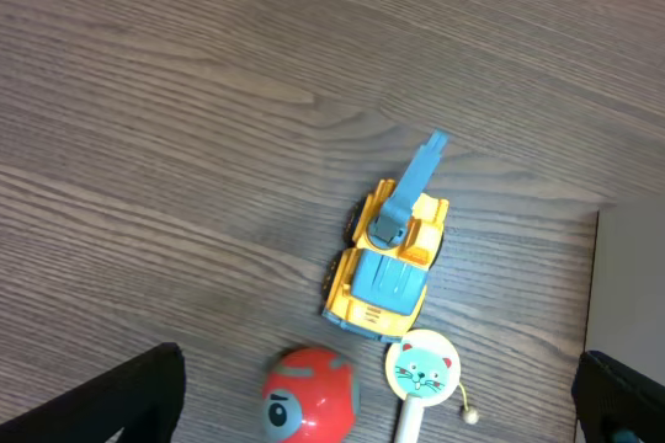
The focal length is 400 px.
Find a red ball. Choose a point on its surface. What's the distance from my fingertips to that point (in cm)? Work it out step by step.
Where the fingertips would meet: at (379, 364), depth ≈ 9.5 cm
Red ball: at (310, 389), depth ≈ 22.0 cm
Forward = object depth - fingertip depth = 22.0 - 9.5 = 12.5 cm
Right of the fingertips ≈ -3.9 cm
Down from the fingertips ≈ 5.9 cm
Total distance = √(forward² + right² + down²) = √(12.5² + (-3.9)² + 5.9²) = 14.4 cm
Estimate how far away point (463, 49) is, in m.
0.336
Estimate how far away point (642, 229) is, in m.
0.280
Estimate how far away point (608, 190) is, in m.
0.334
